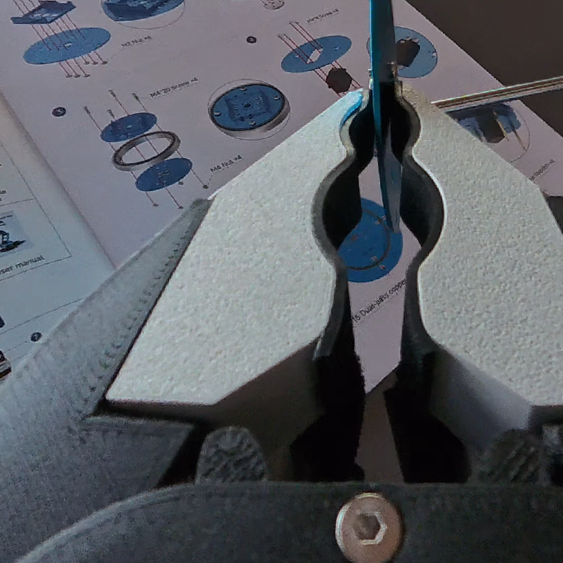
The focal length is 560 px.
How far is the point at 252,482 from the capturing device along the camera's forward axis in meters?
0.07

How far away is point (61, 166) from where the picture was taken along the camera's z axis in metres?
0.24

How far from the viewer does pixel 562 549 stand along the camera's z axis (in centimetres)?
5.2

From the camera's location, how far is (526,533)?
5.4 cm

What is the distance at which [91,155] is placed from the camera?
24.2 cm

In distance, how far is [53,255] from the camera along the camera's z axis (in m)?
0.22

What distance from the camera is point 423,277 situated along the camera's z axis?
3.16 inches
